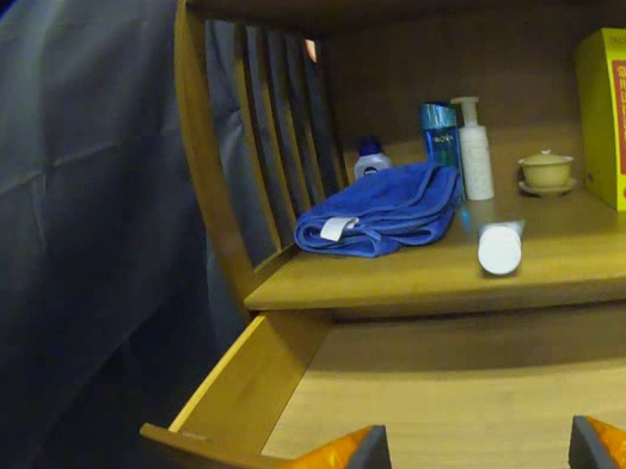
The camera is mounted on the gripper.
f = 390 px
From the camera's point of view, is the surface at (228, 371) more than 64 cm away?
No

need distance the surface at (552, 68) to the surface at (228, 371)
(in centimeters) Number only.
61.5

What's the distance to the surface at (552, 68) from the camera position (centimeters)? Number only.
46.8

